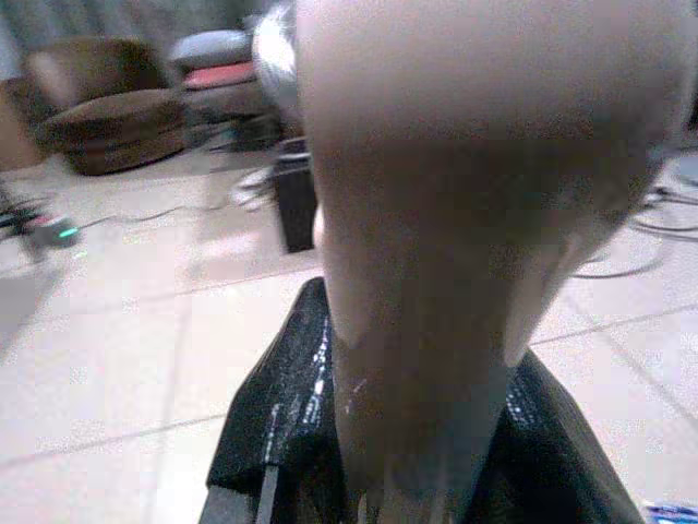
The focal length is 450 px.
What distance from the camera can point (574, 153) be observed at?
0.169 ft

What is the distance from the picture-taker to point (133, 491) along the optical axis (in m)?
0.810

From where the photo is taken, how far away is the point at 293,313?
0.230ft

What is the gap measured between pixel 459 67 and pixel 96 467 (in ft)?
3.403

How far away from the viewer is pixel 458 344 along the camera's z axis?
6.0 centimetres

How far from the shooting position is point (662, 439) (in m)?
0.798

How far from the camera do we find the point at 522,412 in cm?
6.0

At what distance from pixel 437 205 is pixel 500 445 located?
3.4 centimetres

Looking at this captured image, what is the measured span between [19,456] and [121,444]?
203 mm

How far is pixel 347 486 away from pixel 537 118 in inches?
2.12

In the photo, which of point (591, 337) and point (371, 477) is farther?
point (591, 337)

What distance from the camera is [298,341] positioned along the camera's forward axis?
6.4 centimetres

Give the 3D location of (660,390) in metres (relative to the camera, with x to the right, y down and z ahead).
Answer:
(0.611, 0.257, 0.877)

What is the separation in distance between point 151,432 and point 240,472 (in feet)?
3.255

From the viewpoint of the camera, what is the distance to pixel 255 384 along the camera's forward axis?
0.198 feet

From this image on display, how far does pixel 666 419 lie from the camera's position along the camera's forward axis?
82.6cm

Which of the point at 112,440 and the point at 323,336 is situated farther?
the point at 112,440

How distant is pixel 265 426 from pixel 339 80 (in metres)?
0.044

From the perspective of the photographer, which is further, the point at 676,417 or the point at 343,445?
the point at 676,417

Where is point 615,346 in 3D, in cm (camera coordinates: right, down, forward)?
(57.7, 18.8, 97.1)

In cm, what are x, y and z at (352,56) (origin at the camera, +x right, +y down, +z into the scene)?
(0.0, -2.4, 5.2)
